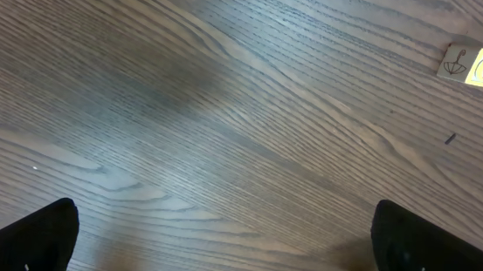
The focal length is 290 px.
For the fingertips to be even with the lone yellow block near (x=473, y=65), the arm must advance 0.154 m.
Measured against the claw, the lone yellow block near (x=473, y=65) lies right.
